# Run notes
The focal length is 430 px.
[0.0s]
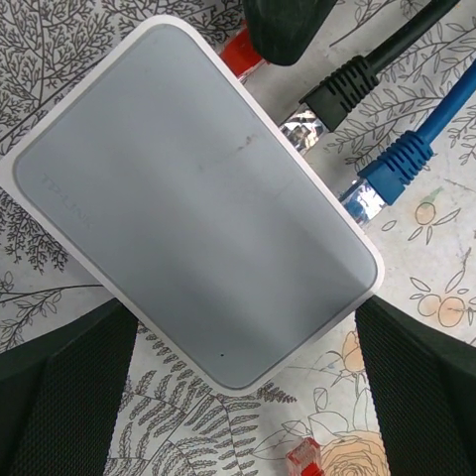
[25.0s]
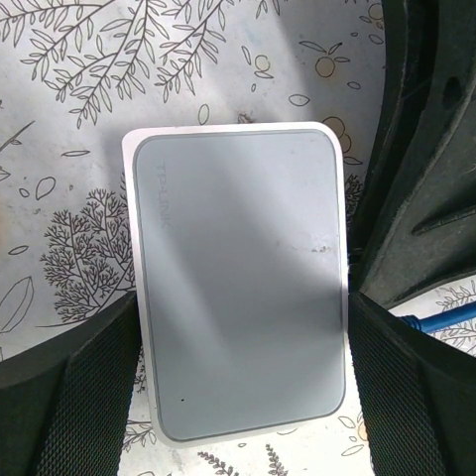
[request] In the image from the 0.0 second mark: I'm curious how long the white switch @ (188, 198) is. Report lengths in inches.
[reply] ~4.0 inches
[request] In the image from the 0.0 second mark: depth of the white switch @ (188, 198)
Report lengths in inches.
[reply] ~4.8 inches
